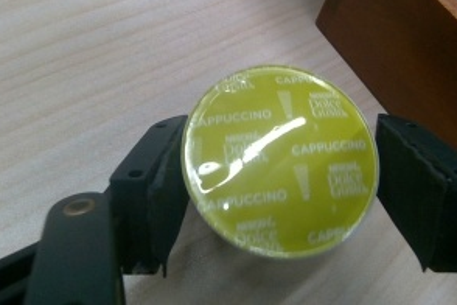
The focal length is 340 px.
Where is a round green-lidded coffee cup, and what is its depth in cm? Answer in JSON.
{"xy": [280, 156], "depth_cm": 7.9}
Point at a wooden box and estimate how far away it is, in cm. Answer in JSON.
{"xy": [448, 73], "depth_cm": 10.9}
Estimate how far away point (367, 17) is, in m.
0.127
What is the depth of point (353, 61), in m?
0.145
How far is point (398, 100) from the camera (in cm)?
13.4
